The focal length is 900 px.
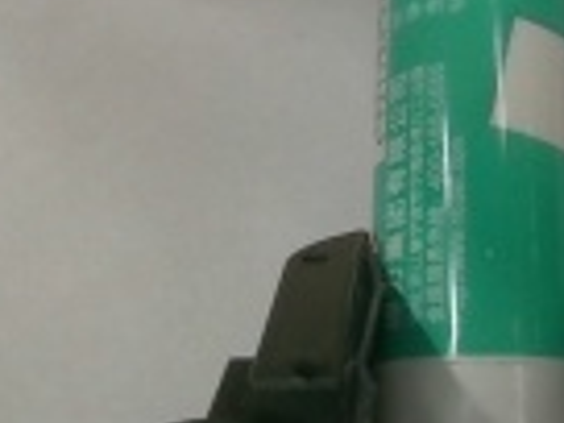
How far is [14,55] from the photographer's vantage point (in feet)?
0.770

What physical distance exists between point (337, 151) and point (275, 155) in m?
0.015

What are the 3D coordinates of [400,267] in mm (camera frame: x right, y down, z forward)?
(13, 6, 94)

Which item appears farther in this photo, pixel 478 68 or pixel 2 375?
pixel 2 375

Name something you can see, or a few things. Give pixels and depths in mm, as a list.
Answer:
- tube (483,184): 92 mm

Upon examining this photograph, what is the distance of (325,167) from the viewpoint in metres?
0.208

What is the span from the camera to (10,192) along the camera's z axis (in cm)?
22.2

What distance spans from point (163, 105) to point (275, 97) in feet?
0.089

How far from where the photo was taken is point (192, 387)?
0.198 metres

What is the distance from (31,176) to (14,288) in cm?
2.7

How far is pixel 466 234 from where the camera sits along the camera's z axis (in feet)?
0.299

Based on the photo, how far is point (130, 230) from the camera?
0.213 metres

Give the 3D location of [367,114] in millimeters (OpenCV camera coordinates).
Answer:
(20, -22, 211)

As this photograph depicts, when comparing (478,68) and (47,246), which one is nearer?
(478,68)

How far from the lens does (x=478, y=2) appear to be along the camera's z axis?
0.098m

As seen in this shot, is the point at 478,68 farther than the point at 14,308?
No

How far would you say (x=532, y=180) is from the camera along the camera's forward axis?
9.2 centimetres

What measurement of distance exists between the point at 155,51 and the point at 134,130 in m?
0.021
